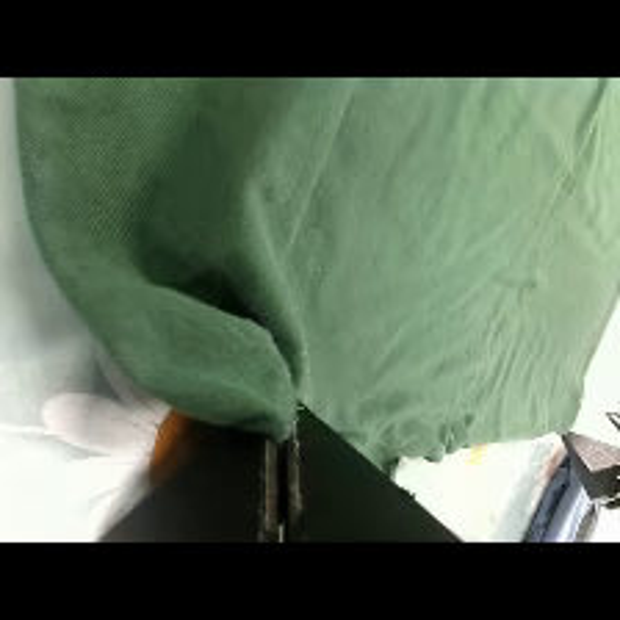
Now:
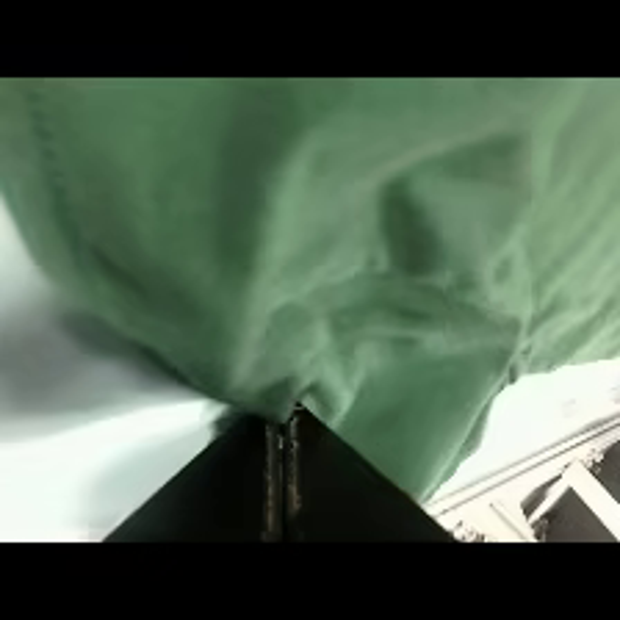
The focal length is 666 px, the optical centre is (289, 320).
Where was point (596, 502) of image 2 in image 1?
out of view
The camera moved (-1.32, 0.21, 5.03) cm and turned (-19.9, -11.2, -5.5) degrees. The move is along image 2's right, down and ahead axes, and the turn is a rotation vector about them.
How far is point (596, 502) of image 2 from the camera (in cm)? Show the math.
Match in image 1: out of view, so can't triangulate
Depth ≈ 50.2 cm
